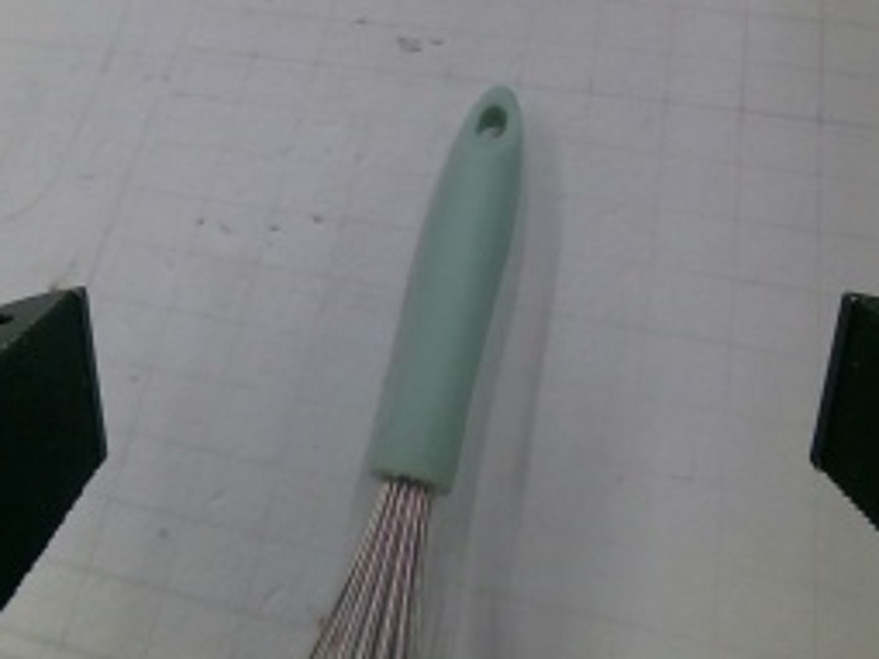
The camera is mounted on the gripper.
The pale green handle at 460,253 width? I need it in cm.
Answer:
about 2.5 centimeters
